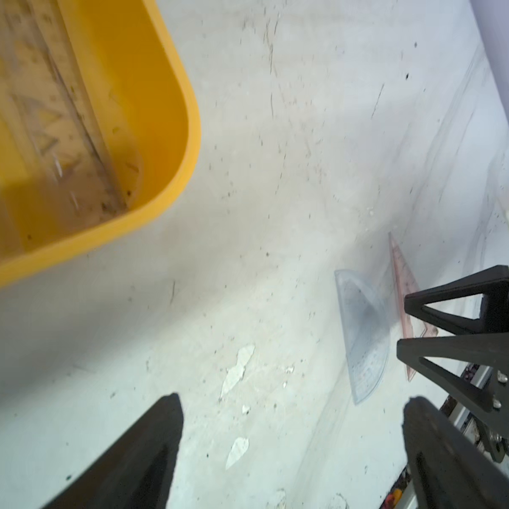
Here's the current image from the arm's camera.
The sideways correction needed to align the end effector with the yellow plastic tub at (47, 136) is 130 millimetres to the left.
The range from the camera to the yellow plastic tub is 149 millimetres.
